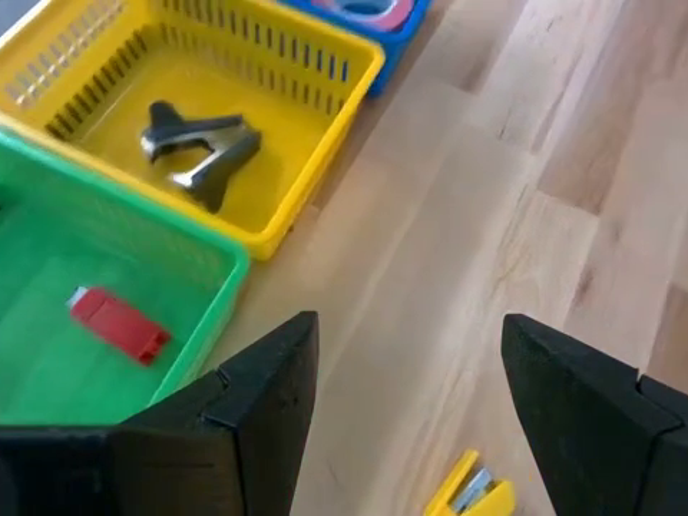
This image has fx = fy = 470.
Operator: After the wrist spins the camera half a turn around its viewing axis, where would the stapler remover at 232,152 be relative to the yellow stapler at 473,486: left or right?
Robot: right
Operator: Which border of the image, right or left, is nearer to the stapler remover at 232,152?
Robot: left
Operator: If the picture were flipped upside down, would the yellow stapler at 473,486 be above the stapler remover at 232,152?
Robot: yes
